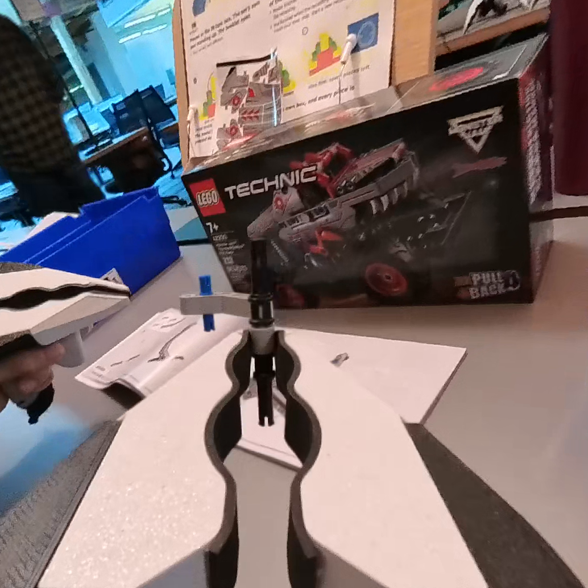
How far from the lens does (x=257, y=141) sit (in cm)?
41.5

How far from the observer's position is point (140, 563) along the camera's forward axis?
0.194ft

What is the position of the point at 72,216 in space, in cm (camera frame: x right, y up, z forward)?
(-37.3, 12.0, 77.3)

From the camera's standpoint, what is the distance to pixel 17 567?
5.7cm

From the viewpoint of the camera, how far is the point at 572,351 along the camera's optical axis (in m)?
0.28

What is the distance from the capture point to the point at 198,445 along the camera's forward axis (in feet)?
0.27

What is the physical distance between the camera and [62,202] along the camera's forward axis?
2.25 m

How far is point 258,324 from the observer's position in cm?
14.2

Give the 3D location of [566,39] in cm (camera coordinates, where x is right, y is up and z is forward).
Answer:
(20.1, 18.3, 40.1)

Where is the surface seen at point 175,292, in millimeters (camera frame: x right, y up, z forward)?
(-156, -4, 591)

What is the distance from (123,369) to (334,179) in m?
0.27

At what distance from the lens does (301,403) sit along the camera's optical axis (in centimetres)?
9.8

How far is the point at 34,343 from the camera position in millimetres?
286
